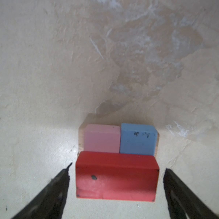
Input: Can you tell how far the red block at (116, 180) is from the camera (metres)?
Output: about 0.09 meters
